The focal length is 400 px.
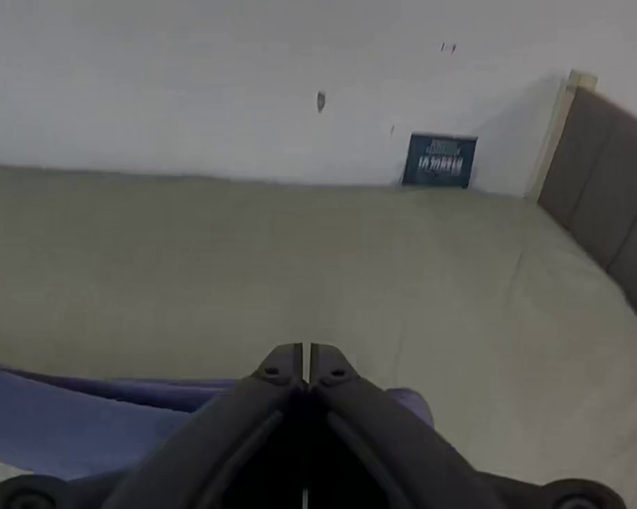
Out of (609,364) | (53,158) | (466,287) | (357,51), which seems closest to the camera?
(609,364)

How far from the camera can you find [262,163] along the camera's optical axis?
0.895 metres

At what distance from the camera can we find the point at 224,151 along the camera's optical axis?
869 mm

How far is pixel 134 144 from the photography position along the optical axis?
83.8 centimetres

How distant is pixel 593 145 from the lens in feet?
2.267

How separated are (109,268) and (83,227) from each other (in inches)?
5.41

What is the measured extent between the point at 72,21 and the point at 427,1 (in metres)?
0.771

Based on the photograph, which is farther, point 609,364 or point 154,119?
point 154,119

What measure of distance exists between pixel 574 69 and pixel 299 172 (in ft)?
2.458

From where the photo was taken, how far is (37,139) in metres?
0.802

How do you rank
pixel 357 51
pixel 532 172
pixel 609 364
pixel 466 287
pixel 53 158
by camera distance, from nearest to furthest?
pixel 609 364, pixel 466 287, pixel 357 51, pixel 53 158, pixel 532 172

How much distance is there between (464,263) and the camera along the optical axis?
2.264ft

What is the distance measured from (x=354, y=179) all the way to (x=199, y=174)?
0.374 meters

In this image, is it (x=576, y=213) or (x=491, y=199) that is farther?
(x=491, y=199)

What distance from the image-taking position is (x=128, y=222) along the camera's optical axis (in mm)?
692

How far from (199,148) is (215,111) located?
10.0 cm

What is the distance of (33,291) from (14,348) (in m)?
0.115

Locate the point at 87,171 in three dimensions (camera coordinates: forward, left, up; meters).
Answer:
(0.826, 0.553, 0.178)

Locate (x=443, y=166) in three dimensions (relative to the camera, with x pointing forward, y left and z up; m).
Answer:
(0.935, -0.314, 0.211)

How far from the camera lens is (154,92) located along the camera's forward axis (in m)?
0.763

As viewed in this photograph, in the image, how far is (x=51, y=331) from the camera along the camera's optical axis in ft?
1.562

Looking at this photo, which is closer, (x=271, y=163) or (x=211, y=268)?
(x=211, y=268)

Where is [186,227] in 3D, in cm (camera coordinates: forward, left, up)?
(70.3, 24.3, 4.5)
